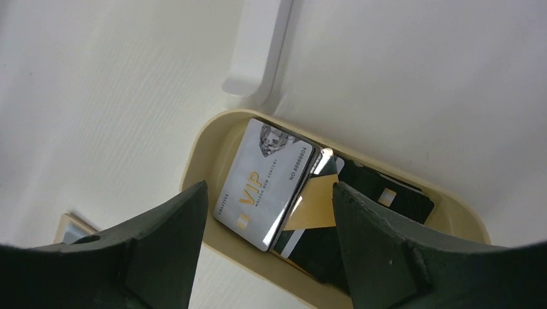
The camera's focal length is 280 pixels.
The approach-axis offset between the TCP and the credit card at pixel (276, 154) is 2 inches.
